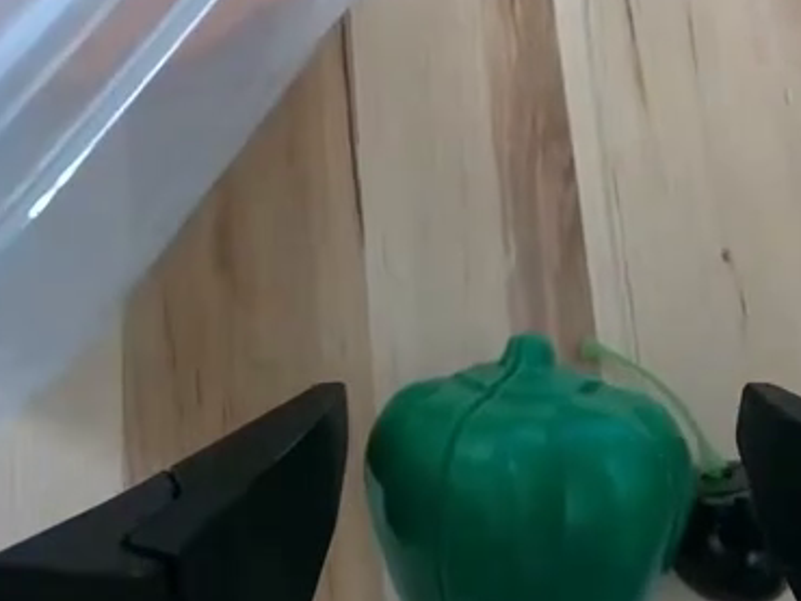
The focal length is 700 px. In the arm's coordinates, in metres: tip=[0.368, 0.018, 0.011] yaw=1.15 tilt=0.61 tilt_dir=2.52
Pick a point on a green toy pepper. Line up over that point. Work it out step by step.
Green toy pepper: pixel (529, 498)
Spot straight below the gripper: (558, 420)
Error right in the image: about -0.009 m
Error up in the image: about -0.010 m
Image right, in the arm's axes = (cos(yaw), sin(yaw)) = (cos(1.15), sin(1.15)) = (0.408, 0.913)
Image up, in the arm's axes = (-sin(yaw), cos(yaw)) = (-0.913, 0.408)
Move = error right * image right + error up * image up = -0.009 * (0.408, 0.913) + (-0.010) * (-0.913, 0.408) = (0.005, -0.012) m
New position = tip + move = (0.368, 0.018) + (0.005, -0.012) = (0.373, 0.006) m
Distance to move = sqrt(0.005^2 + (-0.012)^2) = 0.013 m
Lined up before the move (within 0.02 m)? 0.013 < 0.02, so yes
